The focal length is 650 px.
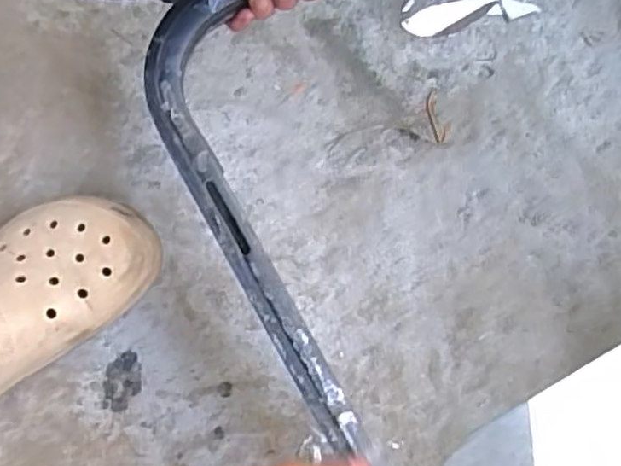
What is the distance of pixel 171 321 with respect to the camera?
1.633ft

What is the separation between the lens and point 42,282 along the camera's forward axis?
0.448 m

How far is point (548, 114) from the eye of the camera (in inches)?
21.34

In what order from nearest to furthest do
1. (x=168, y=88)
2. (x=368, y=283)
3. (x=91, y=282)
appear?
(x=168, y=88)
(x=91, y=282)
(x=368, y=283)

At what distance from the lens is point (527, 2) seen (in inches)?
22.12

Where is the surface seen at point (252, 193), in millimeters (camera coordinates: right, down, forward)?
(-47, -32, 521)

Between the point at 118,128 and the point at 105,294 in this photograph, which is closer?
the point at 105,294

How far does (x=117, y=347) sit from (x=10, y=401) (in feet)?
0.287

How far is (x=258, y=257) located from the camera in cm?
38.9

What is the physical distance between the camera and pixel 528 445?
404 millimetres

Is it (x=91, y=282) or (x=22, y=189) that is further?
(x=22, y=189)

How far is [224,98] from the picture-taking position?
53.9 centimetres

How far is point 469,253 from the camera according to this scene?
0.512 m

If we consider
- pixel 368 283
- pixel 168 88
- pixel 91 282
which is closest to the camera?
pixel 168 88

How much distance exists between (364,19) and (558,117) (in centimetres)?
17.9

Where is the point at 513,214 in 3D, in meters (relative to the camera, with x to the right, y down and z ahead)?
(0.161, -0.015, 0.521)

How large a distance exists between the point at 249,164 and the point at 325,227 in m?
0.081

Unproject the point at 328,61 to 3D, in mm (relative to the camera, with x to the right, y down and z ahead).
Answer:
(15, -144, 545)

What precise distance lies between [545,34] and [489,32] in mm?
47

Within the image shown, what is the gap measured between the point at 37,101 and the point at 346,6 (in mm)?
271

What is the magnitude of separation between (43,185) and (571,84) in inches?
17.37

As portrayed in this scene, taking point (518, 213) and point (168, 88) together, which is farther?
point (518, 213)

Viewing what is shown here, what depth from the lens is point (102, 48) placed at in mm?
545
